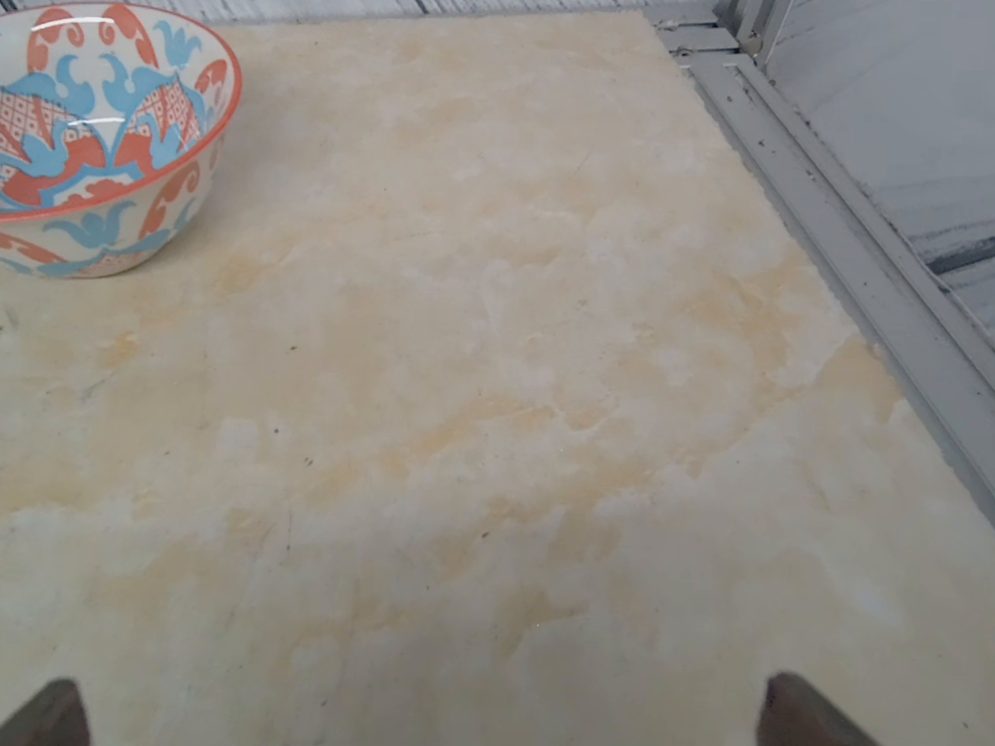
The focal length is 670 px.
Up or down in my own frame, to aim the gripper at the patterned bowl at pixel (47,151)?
In gripper coordinates, pointing straight at the patterned bowl at pixel (47,151) requires the gripper to move up.
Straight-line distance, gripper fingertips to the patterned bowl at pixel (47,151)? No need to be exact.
Around 0.24 meters to the patterned bowl at pixel (47,151).
